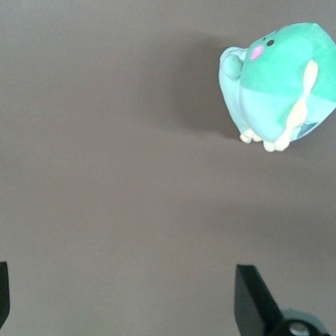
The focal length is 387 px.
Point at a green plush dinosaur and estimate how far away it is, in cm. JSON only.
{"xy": [288, 87], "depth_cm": 37.6}
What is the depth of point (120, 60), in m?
0.550
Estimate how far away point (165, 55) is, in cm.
54.5
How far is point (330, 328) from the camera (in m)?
0.625
